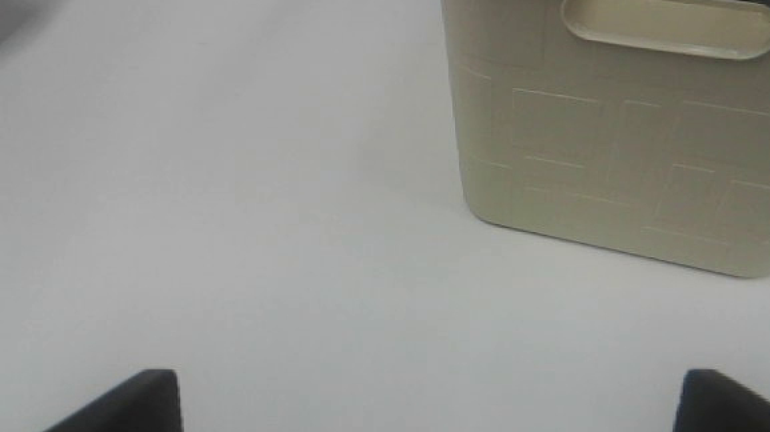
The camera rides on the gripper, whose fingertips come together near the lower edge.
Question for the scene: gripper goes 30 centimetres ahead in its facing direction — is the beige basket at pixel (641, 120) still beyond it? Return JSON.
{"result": false}
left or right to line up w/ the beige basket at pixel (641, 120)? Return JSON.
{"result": "right"}
